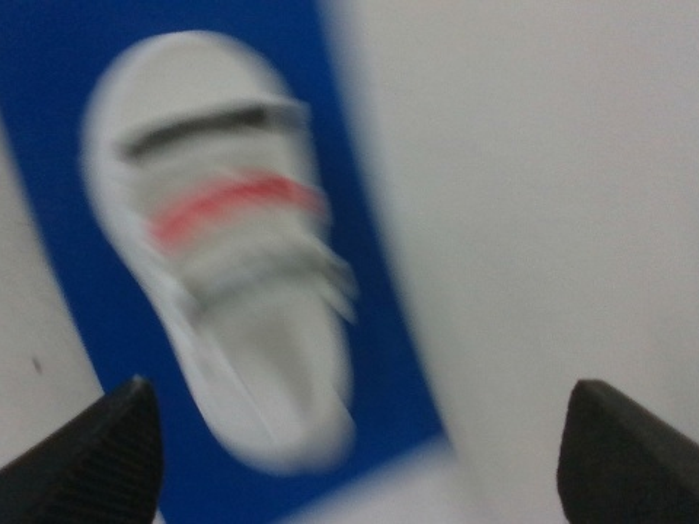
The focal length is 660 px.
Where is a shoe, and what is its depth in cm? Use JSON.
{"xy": [210, 204], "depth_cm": 19.1}
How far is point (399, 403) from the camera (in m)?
0.237
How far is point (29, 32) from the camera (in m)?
0.194
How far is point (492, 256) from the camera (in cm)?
23.5
